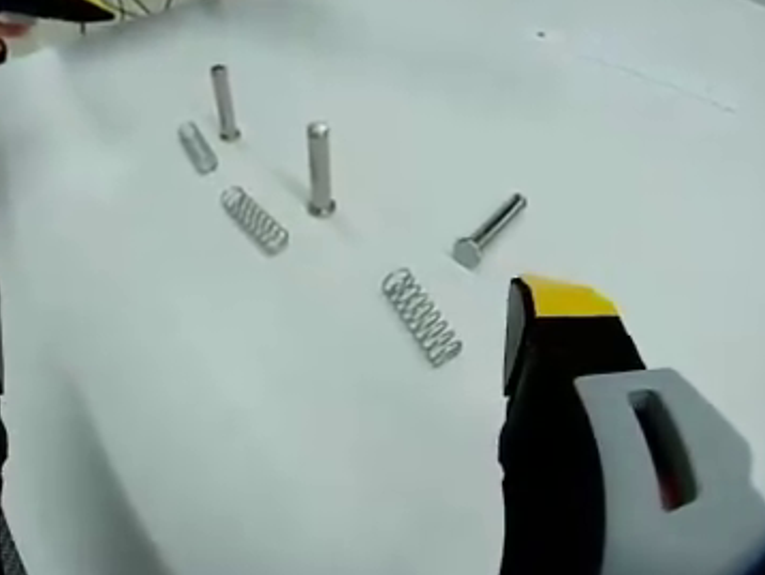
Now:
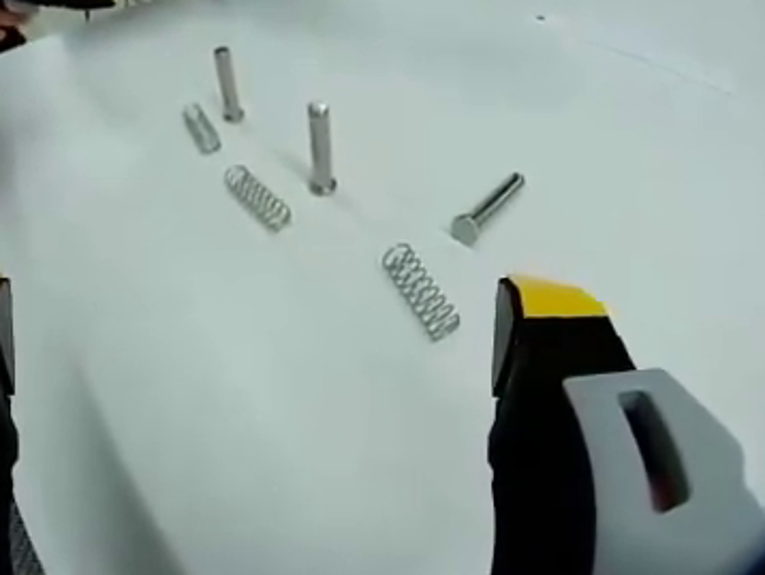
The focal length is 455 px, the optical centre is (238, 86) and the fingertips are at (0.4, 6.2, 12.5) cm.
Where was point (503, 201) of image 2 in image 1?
[505, 222]
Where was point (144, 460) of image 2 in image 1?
[138, 476]
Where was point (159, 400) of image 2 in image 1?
[153, 419]
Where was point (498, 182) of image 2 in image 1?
[500, 204]
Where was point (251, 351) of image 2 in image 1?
[247, 377]
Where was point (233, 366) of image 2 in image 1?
[229, 391]
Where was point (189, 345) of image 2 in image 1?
[184, 368]
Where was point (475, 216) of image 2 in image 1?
[477, 239]
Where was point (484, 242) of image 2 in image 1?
[486, 265]
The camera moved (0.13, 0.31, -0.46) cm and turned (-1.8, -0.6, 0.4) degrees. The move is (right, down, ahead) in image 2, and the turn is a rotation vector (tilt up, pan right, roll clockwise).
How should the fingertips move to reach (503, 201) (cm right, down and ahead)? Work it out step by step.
In image 1: (505, 222)
Lens distortion: too large to triangulate
Estimated depth ≈ 22.3 cm
Right of the camera ≈ 15.2 cm
Down from the camera ≈ 6.6 cm
From the fingertips = (right, down, depth) − fingertips = (15.2, 6.6, 22.3) − (0.4, 6.2, 12.5) = (14.8, 0.4, 9.8) cm
Between the fingers? no
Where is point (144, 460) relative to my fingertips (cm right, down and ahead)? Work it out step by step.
In image 1: (138, 476)
Lens distortion: too large to triangulate
Estimated depth ≈ 13.2 cm
Right of the camera ≈ -3.8 cm
Down from the camera ≈ 14.9 cm
From the fingertips = (right, down, depth) − fingertips = (-3.8, 14.9, 13.2) − (0.4, 6.2, 12.5) = (-4.2, 8.7, 0.7) cm
Between the fingers? no
